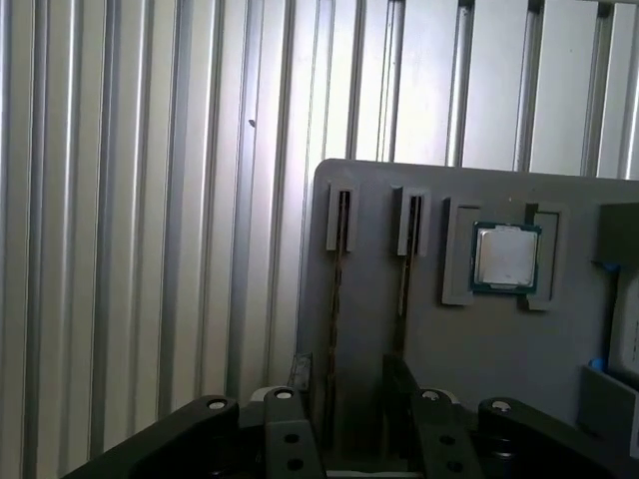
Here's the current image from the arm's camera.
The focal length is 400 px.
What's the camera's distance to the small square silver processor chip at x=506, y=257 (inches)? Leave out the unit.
8.1
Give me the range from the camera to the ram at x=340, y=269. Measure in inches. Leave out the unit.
8.4
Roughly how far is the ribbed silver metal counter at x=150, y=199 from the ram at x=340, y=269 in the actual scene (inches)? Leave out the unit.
4.5
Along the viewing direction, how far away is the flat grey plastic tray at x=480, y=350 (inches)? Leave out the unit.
8.7
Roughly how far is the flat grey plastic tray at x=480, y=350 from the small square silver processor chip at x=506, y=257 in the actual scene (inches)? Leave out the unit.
2.2
